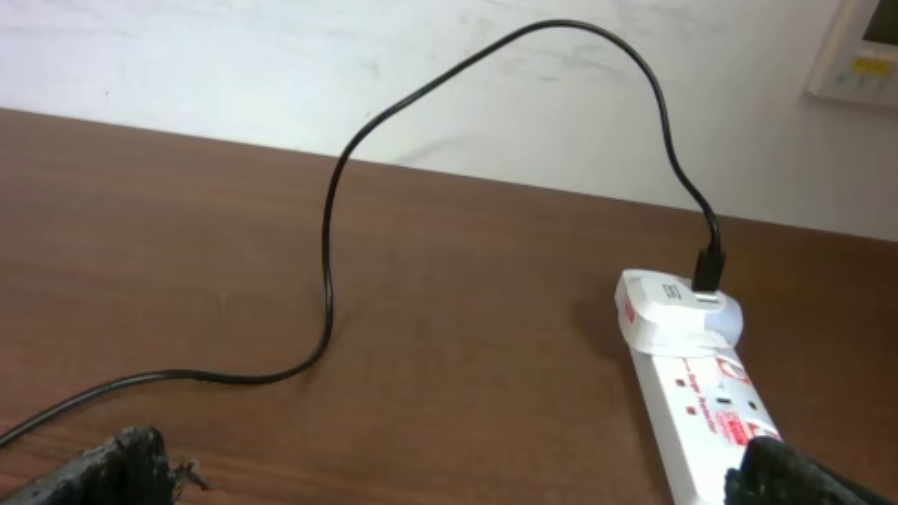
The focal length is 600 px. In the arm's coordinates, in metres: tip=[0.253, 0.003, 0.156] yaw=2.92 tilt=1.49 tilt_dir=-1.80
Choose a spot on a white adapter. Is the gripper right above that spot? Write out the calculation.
White adapter: pixel (679, 324)
Where the gripper would land: below the picture
Gap right in the picture: about 0.150 m
Gap up in the picture: about 0.223 m
Picture right, in the arm's axes = (cos(yaw), sin(yaw)) = (cos(2.92), sin(2.92)) = (-0.976, 0.220)
Picture up, in the arm's axes = (-sin(yaw), cos(yaw)) = (-0.220, -0.976)
Move = gap right * picture right + gap up * picture up = 0.150 * (-0.976, 0.220) + 0.223 * (-0.220, -0.976) = (-0.195, -0.185) m
New position = tip + move = (0.253, 0.003) + (-0.195, -0.185) = (0.058, -0.182) m
Distance to move = sqrt((-0.195)^2 + (-0.185)^2) = 0.269 m
Lined up (within 0.02 m)? 0.269 >= 0.02, so no
